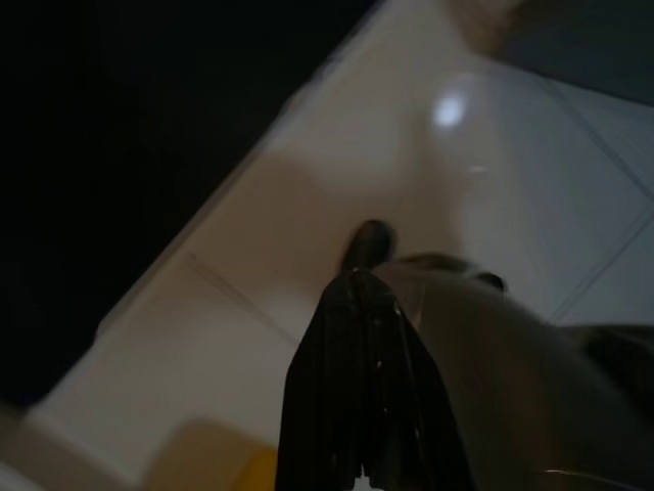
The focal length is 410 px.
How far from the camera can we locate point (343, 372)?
74 mm

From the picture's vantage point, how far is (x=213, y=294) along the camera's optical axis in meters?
0.64

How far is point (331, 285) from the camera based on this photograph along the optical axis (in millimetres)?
100

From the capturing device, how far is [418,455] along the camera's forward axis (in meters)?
0.07

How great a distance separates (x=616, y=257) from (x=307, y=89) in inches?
23.10

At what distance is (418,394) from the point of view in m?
0.07

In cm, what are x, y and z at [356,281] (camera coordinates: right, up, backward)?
(0.7, -0.8, -9.7)

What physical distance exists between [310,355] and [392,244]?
0.58 m

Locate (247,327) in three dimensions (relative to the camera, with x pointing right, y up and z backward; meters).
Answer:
(-0.127, -0.130, -0.655)

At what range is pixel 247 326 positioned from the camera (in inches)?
25.77

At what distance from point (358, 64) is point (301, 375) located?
601 mm

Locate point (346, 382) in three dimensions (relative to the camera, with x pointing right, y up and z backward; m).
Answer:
(0.004, -0.024, -0.073)

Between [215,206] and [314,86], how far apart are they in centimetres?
23.1

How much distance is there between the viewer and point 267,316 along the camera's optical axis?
2.143 ft

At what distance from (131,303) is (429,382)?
65.6 centimetres

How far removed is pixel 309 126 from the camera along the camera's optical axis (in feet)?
2.00

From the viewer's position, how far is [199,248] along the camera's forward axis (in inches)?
24.69
